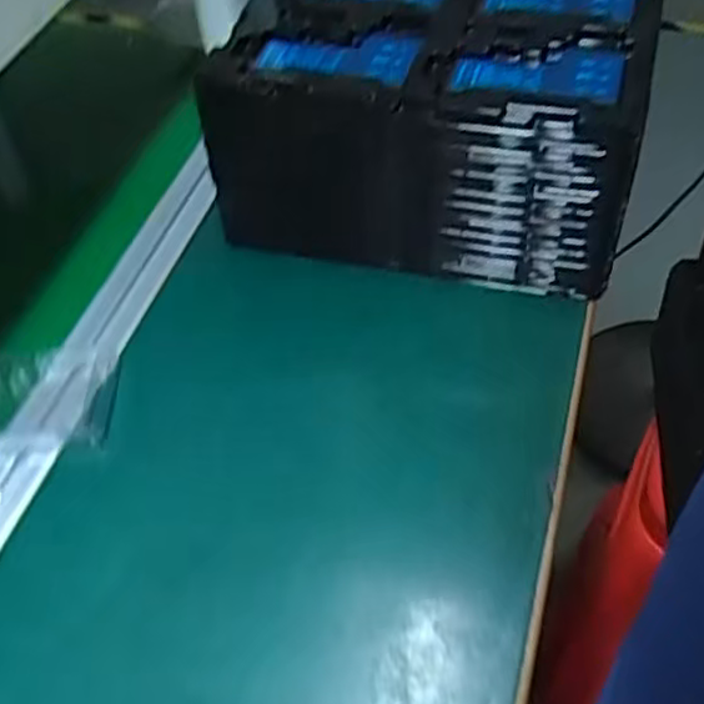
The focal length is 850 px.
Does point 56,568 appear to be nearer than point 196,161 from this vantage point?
Yes

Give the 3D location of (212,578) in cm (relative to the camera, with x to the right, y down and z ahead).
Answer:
(-7.5, 12.2, 45.6)

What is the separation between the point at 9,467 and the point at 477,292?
0.32 metres

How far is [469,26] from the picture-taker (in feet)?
1.81

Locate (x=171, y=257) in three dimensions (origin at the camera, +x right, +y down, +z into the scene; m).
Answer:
(-0.131, -0.068, 0.627)

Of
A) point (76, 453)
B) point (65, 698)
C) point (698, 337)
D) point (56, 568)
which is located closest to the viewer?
point (65, 698)

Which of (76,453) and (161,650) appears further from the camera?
(76,453)

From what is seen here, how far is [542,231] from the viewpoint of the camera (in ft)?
1.81

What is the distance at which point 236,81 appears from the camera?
1.769 feet

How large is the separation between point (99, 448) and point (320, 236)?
20.0 centimetres

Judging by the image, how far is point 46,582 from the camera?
455 mm

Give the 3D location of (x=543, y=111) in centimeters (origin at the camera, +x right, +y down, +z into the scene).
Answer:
(10.9, -13.7, 49.2)

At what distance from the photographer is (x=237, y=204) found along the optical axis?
62.5 centimetres

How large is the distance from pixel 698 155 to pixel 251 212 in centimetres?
139.9

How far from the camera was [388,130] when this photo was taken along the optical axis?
0.51m

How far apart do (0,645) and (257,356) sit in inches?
9.18

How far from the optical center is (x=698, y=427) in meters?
0.68

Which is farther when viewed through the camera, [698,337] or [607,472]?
[607,472]

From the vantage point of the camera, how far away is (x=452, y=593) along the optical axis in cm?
44.2

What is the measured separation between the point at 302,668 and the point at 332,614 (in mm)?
32

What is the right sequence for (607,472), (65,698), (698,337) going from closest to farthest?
1. (65,698)
2. (698,337)
3. (607,472)

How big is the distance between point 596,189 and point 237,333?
0.25 meters

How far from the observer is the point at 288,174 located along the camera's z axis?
0.56 m
